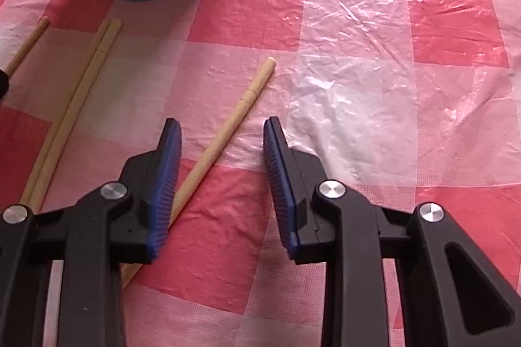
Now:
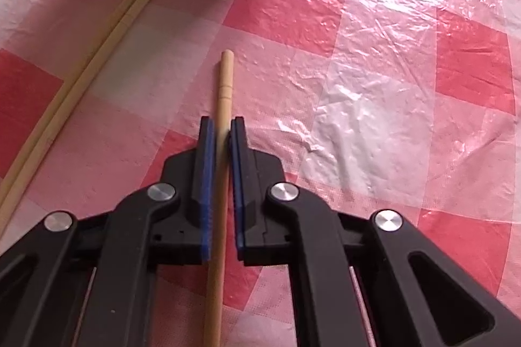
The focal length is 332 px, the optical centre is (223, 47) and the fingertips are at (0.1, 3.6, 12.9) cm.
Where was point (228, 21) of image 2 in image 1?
[192, 36]
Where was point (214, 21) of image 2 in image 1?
[179, 39]
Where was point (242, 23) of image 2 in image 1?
[206, 35]
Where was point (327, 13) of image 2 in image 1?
[288, 7]
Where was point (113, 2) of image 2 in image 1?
[86, 40]
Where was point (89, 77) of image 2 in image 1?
[73, 115]
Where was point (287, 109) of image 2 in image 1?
[258, 111]
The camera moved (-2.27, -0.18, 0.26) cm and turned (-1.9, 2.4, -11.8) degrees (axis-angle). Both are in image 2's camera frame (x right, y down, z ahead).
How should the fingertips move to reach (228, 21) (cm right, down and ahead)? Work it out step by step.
Match in image 1: (192, 36)
Lens distortion: small
With the camera's turn undone = (192, 36) rotated by (1.9, -2.4, 11.8) degrees = (182, 17)
Shift in x = 182 - 228 = -46 px
Pixels from centre = 182 - 223 = -41 px
Depth = (focal length * move right - pixels from centre * move ahead) / shift = (332 * (-2.27) - (-41) * 0.26) / (-46) = (-753.64 - (-10.66)) / (-46) = -742.98 / (-46) = 16.2 cm
Right of the camera = (x - centre x) * depth / focal length = (228 - 223) * 16.2 / 332 = 0.2 cm
Down from the camera = (y - centre y) * depth / focal length = (21 - 47) * 16.2 / 332 = -1.3 cm
Offset = (right, down, depth) - fingertips = (0.2, -1.3, 16.2) - (0.1, 3.6, 12.9) = (0.1, -4.9, 3.3) cm
If I closed now, would that point be between the fingertips? no
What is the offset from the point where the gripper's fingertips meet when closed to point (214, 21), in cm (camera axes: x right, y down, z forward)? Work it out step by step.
Match in image 1: (179, 39)
Lens distortion: small
With the camera's turn undone = (179, 39) rotated by (1.9, -2.4, 11.8) degrees = (168, 18)
Shift in x = 168 - 214 = -46 px
Pixels from centre = 168 - 223 = -55 px
Depth = (focal length * move right - pixels from centre * move ahead) / shift = (332 * (-2.27) - (-55) * 0.26) / (-46) = (-753.64 - (-14.3)) / (-46) = -739.34 / (-46) = 16.1 cm
Right of the camera = (x - centre x) * depth / focal length = (214 - 223) * 16.1 / 332 = -0.4 cm
Down from the camera = (y - centre y) * depth / focal length = (21 - 47) * 16.1 / 332 = -1.3 cm
Offset = (right, down, depth) - fingertips = (-0.4, -1.3, 16.1) - (0.1, 3.6, 12.9) = (-0.5, -4.9, 3.2) cm
If I closed now, would that point be between the fingertips? no
